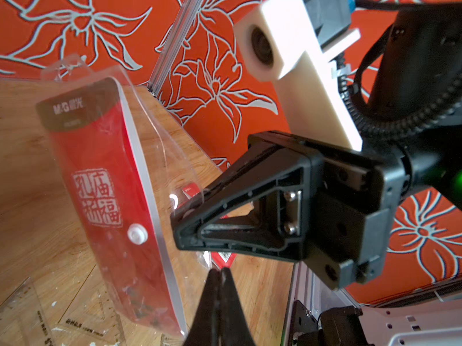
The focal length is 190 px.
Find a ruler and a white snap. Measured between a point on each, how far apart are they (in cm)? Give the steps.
Ruler: pixel (16, 326), depth ≈ 20.4 cm
White snap: pixel (137, 233), depth ≈ 11.9 cm
Offset in the image plane ≈ 20.2 cm
Depth offset = 20.4 − 11.9 = 8.5 cm
Distance = √(offset in the image plane² + depth offset²) = √(20.2² + 8.5²) = 21.9 cm
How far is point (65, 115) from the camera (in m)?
0.107
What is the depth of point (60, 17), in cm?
39.4
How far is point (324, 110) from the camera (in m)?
0.111
